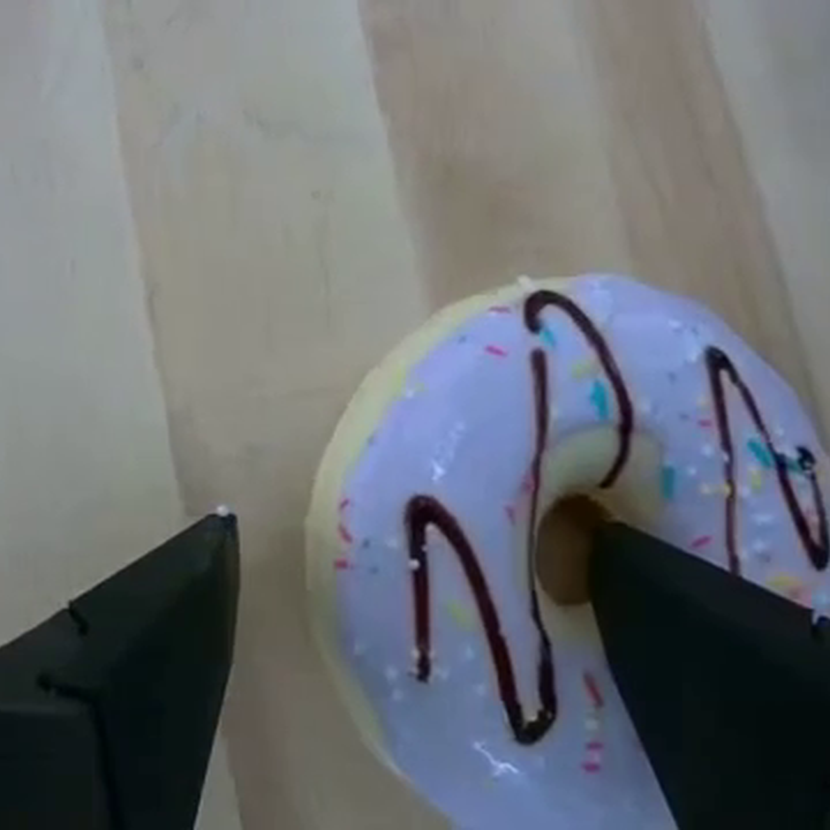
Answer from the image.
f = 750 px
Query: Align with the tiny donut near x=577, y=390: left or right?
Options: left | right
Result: right
